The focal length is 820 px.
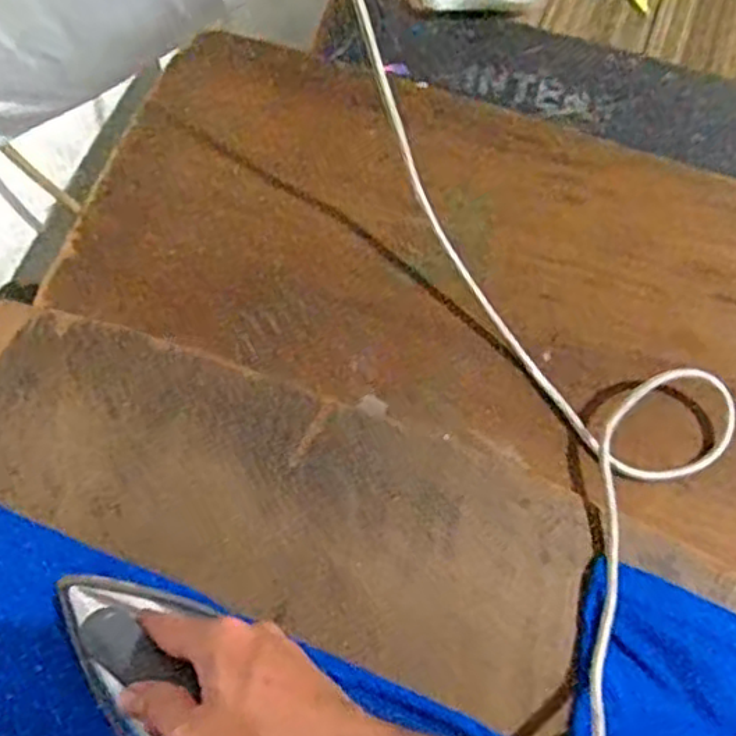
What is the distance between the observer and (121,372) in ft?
2.016

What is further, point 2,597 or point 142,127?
point 142,127

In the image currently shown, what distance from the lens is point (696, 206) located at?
0.677 m

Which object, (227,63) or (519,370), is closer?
(519,370)

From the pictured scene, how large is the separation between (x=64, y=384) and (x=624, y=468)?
41.1 centimetres

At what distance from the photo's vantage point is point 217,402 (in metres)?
0.603

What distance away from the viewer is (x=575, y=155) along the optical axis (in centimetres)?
70.1

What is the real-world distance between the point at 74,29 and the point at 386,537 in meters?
0.356

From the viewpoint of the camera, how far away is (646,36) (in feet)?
2.577

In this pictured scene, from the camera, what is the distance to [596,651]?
0.515 meters

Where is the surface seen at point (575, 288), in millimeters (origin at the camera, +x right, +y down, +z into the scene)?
(169, -64, 659)

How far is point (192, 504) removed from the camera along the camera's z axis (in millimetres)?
570

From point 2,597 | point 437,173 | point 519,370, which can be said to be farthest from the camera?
point 437,173

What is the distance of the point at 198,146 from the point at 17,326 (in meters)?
0.217

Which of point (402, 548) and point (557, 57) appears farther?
point (557, 57)

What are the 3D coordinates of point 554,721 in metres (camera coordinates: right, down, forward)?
(0.118, 0.224, 0.499)

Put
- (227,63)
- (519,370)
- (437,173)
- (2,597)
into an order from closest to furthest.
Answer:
(2,597) < (519,370) < (437,173) < (227,63)

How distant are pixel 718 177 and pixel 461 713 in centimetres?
49.3

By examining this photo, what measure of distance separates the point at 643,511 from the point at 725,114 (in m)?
0.372

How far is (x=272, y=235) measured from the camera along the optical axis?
0.685m

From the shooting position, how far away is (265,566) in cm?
54.9

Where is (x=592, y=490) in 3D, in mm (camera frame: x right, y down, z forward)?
(160, 87, 570)
